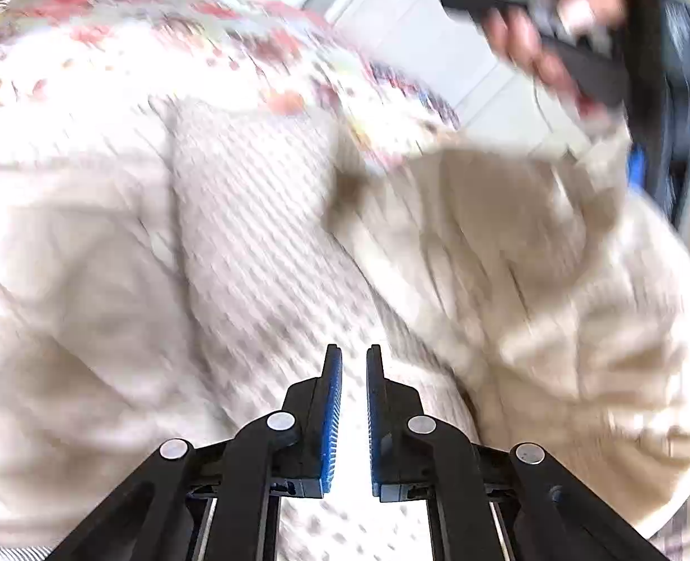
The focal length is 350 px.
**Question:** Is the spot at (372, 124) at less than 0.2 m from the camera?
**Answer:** no

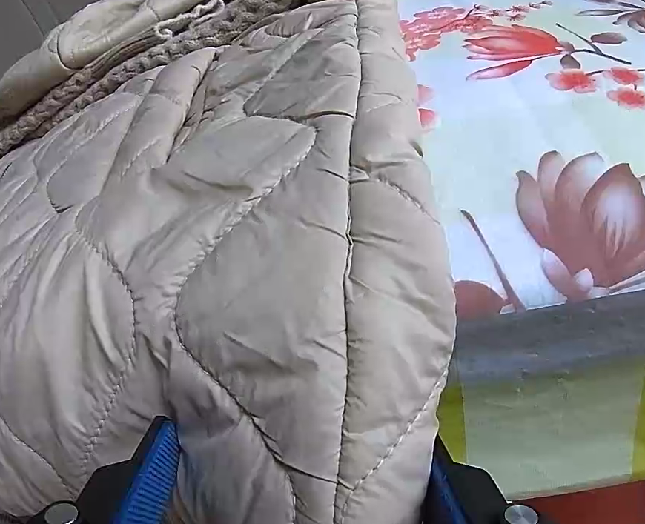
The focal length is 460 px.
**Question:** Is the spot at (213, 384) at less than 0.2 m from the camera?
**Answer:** yes

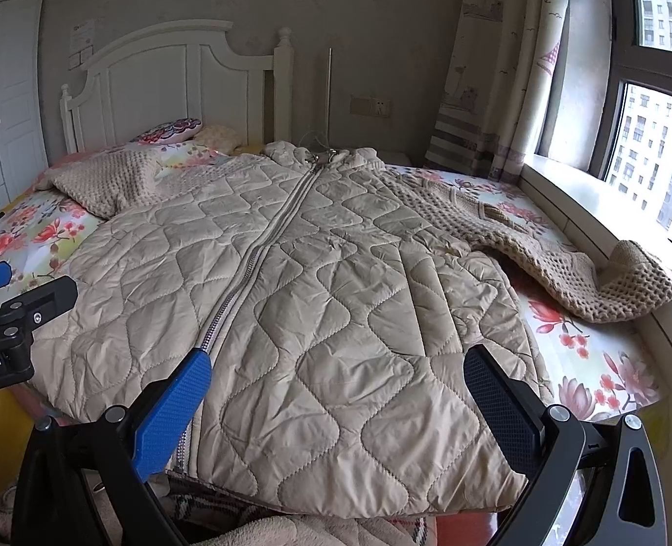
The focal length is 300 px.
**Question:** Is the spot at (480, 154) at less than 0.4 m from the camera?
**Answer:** no

